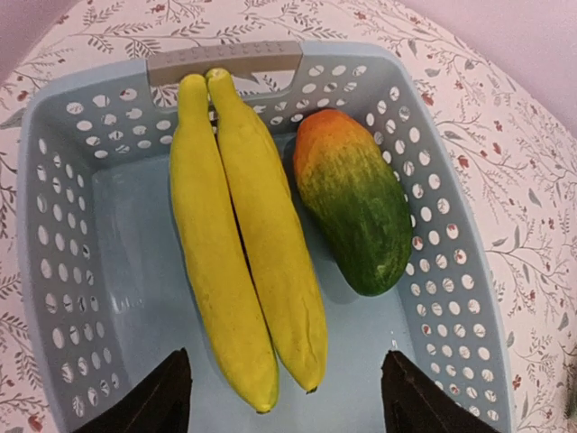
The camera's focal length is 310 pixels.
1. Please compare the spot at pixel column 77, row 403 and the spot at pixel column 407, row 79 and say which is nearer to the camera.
The spot at pixel column 77, row 403.
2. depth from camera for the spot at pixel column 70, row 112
~13 centimetres.
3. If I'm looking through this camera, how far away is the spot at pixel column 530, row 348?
~23 centimetres.
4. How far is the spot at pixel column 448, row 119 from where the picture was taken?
~28 centimetres.
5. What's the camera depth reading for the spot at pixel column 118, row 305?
~16 centimetres.
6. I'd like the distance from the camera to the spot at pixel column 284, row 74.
~16 centimetres.
